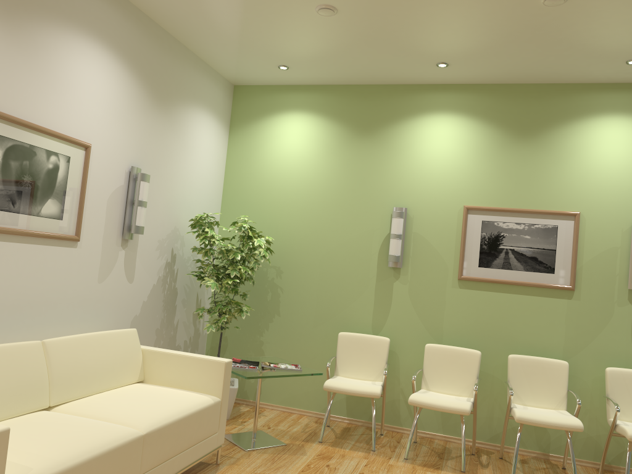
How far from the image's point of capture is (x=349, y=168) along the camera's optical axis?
550 cm

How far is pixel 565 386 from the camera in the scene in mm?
4590

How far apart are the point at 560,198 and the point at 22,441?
14.7 feet

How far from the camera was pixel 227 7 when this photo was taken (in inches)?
163

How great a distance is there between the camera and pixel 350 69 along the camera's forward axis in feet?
16.9

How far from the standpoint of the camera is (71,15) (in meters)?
3.63

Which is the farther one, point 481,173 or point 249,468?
point 481,173

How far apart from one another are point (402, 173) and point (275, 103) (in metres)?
1.56

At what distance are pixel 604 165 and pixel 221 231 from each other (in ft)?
12.3

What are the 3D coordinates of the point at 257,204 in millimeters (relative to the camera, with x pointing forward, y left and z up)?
(5762, 620, 341)

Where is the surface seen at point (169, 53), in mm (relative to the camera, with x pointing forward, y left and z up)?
(4742, 1270, 1591)

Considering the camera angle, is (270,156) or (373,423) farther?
(270,156)

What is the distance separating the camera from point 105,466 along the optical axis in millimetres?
2658

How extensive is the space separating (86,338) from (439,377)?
9.67ft

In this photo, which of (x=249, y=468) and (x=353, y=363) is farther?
(x=353, y=363)

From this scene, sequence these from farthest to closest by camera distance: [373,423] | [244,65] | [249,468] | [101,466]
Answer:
1. [244,65]
2. [373,423]
3. [249,468]
4. [101,466]

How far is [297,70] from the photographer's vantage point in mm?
5307

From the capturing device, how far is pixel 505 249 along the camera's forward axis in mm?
5009

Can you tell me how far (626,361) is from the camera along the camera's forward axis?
4654 mm

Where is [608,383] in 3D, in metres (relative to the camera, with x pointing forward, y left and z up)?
(4.49, -2.40, -1.20)

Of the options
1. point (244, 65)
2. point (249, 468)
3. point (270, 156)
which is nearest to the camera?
point (249, 468)

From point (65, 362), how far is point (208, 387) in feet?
3.28

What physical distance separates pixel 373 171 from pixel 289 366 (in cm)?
210
